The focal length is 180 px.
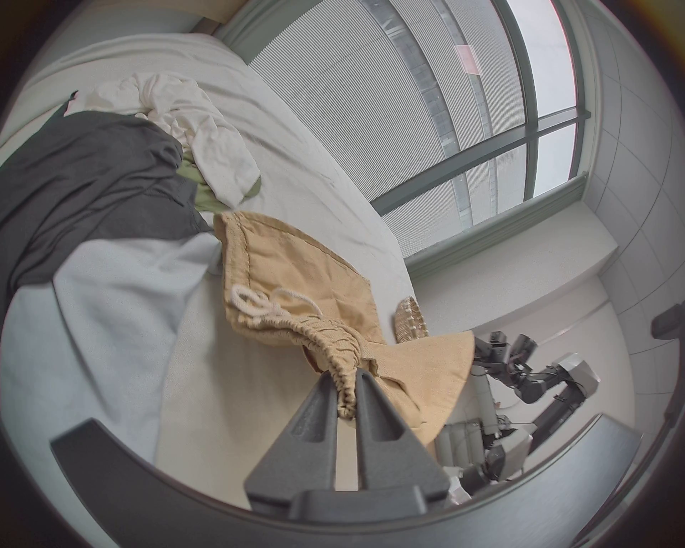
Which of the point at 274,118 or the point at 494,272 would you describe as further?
the point at 494,272

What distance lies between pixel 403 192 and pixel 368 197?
283mm

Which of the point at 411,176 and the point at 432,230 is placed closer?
the point at 411,176

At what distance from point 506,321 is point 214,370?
2604mm

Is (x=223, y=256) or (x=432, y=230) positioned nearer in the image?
(x=223, y=256)

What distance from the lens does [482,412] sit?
1532mm

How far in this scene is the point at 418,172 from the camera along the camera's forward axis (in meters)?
1.287

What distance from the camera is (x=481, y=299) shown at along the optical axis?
5.478 ft

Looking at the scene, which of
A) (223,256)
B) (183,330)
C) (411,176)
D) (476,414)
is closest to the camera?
(183,330)

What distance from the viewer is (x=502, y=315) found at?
4.916 ft

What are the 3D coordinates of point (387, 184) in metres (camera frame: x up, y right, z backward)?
(0.714, 0.362, -1.360)

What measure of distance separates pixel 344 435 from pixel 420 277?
207.0 cm

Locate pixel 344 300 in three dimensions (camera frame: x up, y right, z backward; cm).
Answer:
(-5.4, 0.6, -37.0)

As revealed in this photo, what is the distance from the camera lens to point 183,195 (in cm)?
16.7

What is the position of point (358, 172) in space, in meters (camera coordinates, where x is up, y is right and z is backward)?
(0.750, 0.122, -1.258)

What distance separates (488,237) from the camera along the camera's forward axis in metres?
1.609

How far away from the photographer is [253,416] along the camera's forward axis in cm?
16.4

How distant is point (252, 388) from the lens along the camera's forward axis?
18.0 centimetres

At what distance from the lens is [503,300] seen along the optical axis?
1530 millimetres

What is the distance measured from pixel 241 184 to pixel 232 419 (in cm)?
33.1

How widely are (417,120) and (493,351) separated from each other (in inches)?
53.49

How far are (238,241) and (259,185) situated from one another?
0.182 meters

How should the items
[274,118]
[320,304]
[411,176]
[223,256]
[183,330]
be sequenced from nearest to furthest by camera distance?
[183,330] → [223,256] → [320,304] → [274,118] → [411,176]
